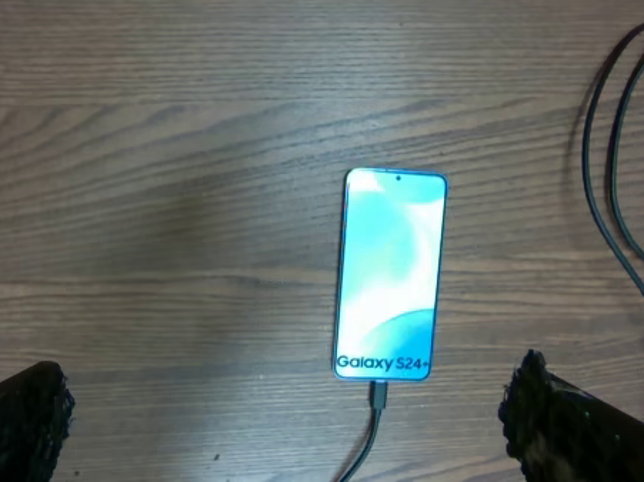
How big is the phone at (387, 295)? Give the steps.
Actual size ≈ 15.8 cm
Endpoints: (381, 380), (398, 169)
Size in pixels = √((398 − 381)² + (380 − 169)²) = 212 px
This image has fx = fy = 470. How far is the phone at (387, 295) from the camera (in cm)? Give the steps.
Distance from the camera = focal length × actual size / size in pixels = 470 × 15.8 / 212 = 35.0 cm
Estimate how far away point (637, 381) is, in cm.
37.7
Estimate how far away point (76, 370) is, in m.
0.34
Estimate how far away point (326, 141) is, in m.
0.34
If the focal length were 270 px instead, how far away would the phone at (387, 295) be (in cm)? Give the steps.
Distance from the camera = focal length × actual size / size in pixels = 270 × 15.8 / 212 = 20.1 cm
